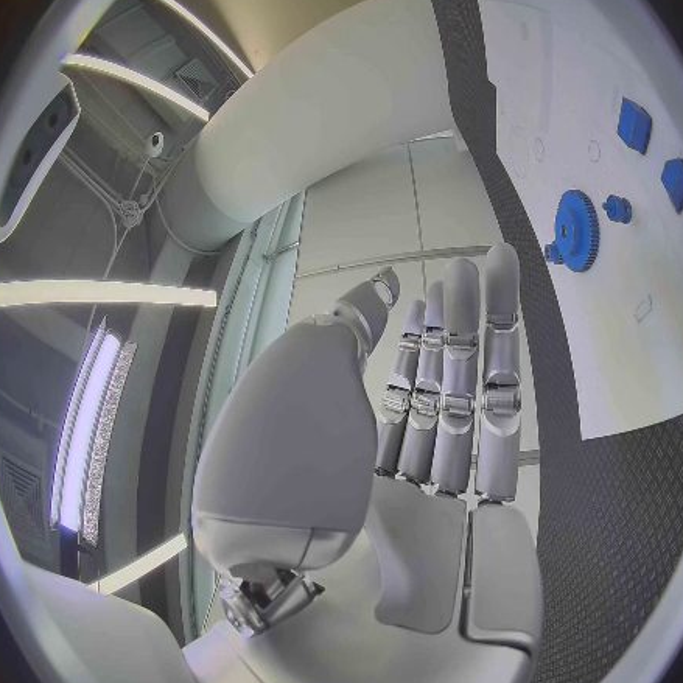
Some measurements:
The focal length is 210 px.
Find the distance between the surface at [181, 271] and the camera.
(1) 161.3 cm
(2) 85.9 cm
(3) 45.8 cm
1
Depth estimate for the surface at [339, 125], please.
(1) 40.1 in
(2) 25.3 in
1
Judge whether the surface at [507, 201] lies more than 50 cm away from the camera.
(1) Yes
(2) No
2
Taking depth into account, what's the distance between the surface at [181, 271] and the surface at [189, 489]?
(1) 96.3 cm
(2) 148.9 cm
2
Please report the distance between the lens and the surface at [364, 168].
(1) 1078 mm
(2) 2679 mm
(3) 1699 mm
3
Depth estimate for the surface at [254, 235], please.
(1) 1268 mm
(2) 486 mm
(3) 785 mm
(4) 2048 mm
4
